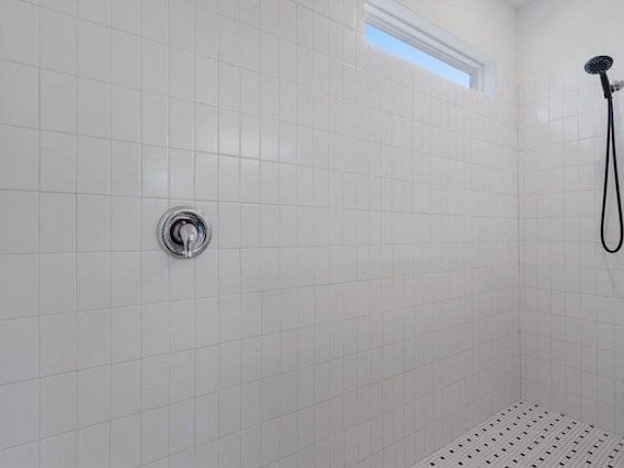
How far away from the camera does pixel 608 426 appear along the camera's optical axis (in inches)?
80.4

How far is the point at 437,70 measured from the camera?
82.0 inches

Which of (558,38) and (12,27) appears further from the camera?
(558,38)

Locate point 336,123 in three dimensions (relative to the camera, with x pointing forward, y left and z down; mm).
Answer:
(1484, -97, -446)

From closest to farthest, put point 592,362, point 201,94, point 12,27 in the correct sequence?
point 12,27
point 201,94
point 592,362

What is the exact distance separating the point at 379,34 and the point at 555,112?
120 cm

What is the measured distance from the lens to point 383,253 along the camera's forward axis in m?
1.63

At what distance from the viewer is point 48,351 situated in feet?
3.06

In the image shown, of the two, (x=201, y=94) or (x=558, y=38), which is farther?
(x=558, y=38)

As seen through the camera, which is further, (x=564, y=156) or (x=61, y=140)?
(x=564, y=156)

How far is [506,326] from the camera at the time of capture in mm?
2277

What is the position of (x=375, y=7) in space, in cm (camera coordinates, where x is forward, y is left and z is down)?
(176, -30, -108)

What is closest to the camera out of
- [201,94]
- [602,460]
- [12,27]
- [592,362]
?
[12,27]

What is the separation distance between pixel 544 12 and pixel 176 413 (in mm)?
2884

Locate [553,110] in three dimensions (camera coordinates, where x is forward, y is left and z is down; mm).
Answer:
(2214, -1442, -740)

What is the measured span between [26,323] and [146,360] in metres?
0.31

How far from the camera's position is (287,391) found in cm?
135

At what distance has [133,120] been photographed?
104 cm

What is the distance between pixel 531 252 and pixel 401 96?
4.44 ft

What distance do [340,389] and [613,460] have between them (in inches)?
56.2

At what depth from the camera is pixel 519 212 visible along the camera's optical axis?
2.37 metres

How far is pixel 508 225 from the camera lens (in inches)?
90.3

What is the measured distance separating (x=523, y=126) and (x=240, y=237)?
6.73 feet
